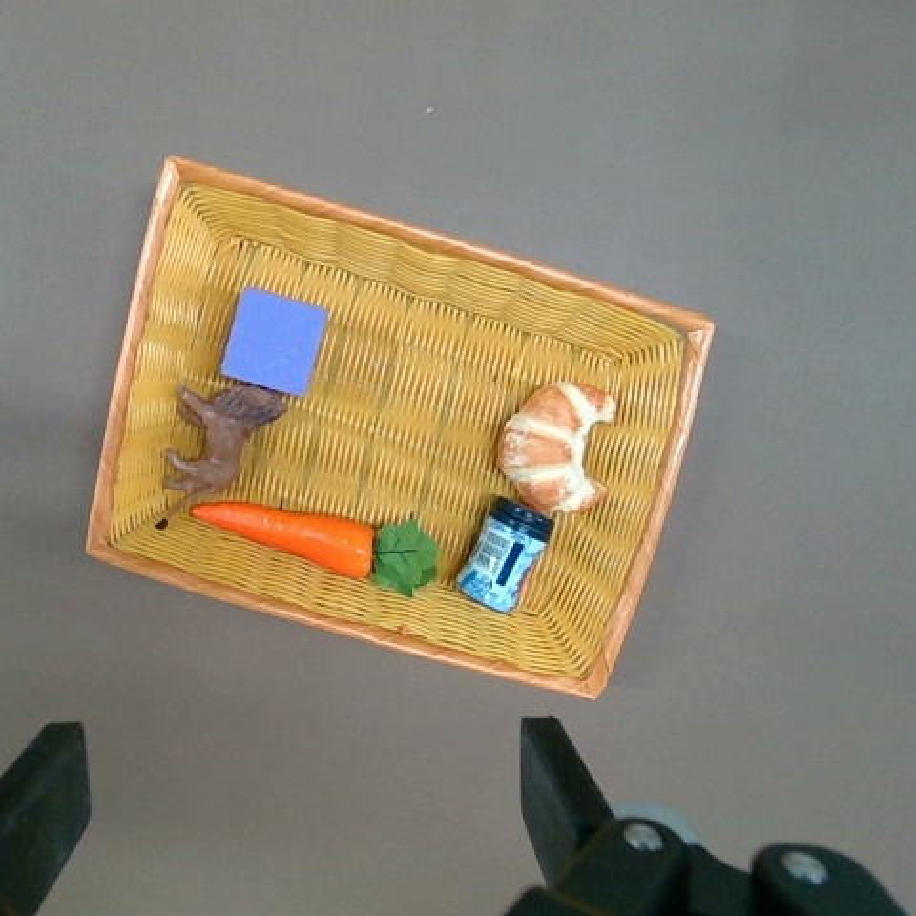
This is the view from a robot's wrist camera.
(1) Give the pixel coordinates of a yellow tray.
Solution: (630, 573)
